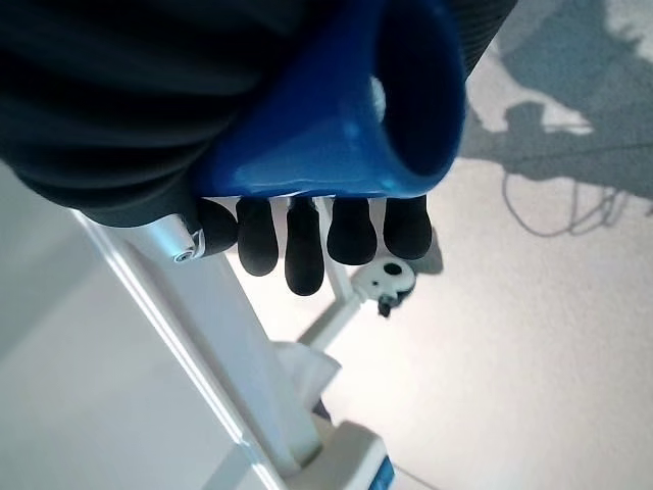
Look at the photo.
Is the spot at (x=634, y=81) nearer the camera than the spot at (x=563, y=377), or is it the reverse?
The spot at (x=634, y=81)
Say the depth of the spot at (x=168, y=174).
7.1 centimetres
hey which is further back, the spot at (x=591, y=89) or the spot at (x=562, y=208)
The spot at (x=562, y=208)
